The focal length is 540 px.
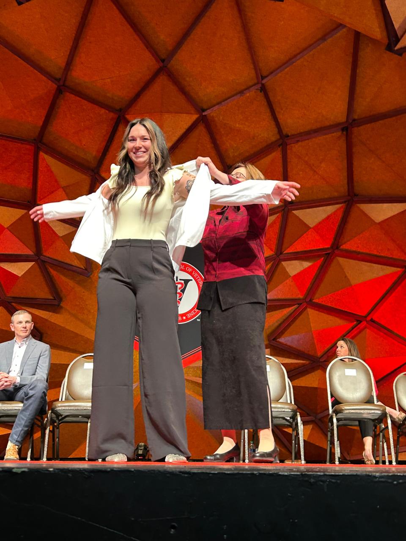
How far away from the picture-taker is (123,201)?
106 inches

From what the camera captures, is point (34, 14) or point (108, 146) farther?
point (108, 146)

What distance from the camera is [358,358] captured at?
6.36 metres

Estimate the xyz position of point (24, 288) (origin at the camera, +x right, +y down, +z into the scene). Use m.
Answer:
(-2.85, 0.29, 8.58)

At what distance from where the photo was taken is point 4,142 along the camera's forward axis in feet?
26.5

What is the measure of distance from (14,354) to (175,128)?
440 centimetres

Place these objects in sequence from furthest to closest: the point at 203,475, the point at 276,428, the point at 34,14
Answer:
the point at 276,428
the point at 34,14
the point at 203,475

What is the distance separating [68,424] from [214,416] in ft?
19.0

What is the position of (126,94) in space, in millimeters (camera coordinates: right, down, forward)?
(-1154, -2654, 8055)

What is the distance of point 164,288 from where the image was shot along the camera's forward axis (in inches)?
101

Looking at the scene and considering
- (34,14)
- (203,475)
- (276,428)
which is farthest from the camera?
(276,428)

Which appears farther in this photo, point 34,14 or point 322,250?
point 322,250

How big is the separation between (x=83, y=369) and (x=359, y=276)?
488 centimetres

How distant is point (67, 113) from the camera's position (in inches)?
317

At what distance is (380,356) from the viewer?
8766 millimetres

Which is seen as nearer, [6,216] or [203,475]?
[203,475]

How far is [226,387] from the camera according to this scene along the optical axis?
303 centimetres

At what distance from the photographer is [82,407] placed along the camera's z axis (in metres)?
5.32

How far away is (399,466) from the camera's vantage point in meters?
1.56

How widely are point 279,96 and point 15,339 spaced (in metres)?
5.12

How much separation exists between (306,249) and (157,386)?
22.3 feet

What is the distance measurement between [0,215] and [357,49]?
5.78m

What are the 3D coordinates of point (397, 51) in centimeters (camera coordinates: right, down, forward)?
(223, -250, 613)
